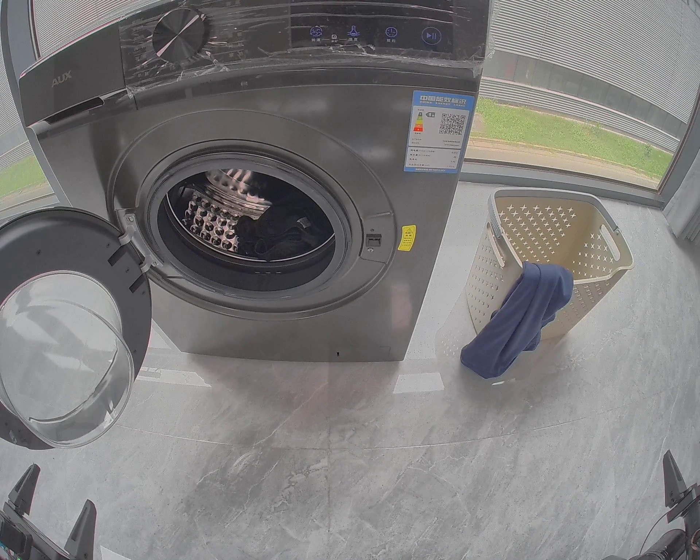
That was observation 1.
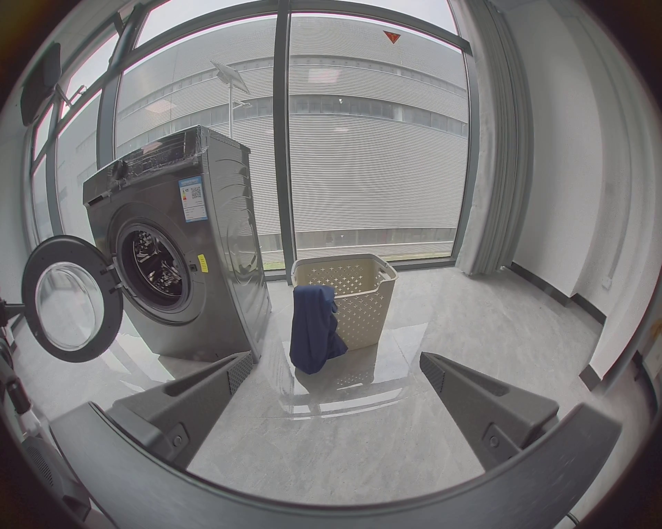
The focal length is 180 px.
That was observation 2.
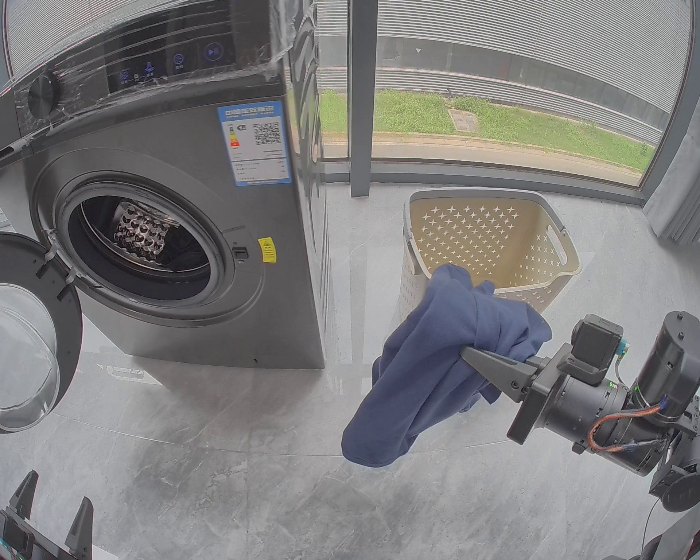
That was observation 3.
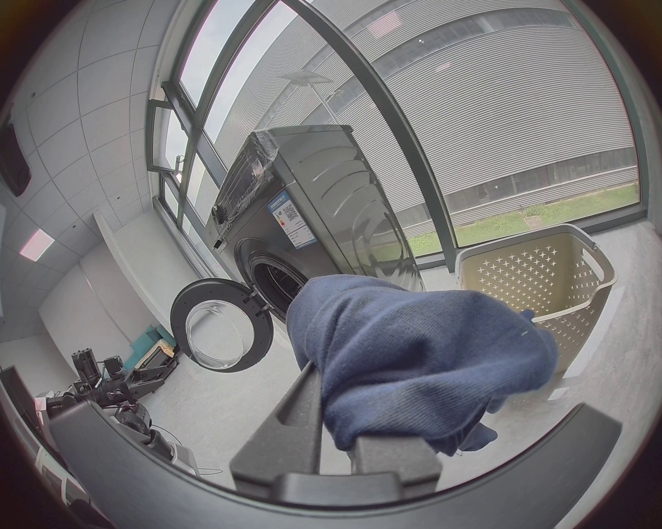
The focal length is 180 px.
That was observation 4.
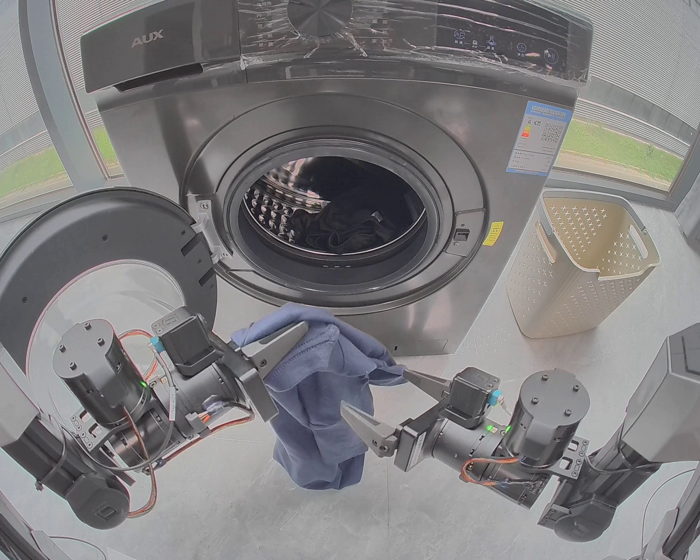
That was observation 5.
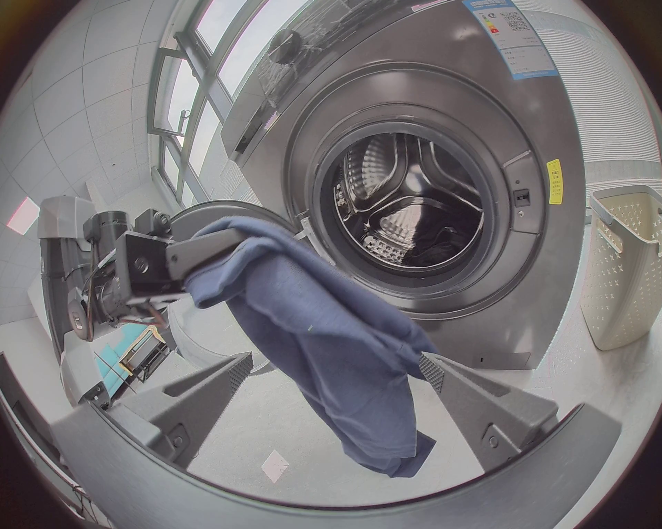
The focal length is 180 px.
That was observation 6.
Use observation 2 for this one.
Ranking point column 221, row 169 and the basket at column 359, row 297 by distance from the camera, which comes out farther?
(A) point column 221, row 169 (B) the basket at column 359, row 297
B
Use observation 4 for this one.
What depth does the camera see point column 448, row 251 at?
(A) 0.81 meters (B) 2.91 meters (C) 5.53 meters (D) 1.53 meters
A
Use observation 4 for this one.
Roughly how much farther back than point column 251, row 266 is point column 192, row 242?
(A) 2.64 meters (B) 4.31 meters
A
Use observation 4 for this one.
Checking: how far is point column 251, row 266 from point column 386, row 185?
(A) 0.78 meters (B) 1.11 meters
A
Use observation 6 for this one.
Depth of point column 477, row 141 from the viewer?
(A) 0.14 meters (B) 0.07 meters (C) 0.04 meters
A
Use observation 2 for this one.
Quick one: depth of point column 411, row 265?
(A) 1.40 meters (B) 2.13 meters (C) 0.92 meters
A
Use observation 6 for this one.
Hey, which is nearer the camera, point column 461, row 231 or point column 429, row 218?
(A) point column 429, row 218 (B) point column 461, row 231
B
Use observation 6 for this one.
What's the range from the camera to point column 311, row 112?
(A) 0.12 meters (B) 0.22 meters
B
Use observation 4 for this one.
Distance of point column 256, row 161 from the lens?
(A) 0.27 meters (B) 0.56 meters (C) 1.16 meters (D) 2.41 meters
A
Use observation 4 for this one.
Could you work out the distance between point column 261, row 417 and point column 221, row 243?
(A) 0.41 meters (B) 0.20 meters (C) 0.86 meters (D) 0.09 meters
C
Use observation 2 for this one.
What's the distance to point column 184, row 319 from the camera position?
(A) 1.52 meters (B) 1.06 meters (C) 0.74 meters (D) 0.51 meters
D
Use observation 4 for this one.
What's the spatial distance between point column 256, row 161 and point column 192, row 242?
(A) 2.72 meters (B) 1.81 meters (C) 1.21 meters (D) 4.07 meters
D
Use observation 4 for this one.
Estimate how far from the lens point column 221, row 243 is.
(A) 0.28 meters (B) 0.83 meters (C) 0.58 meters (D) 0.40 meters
C
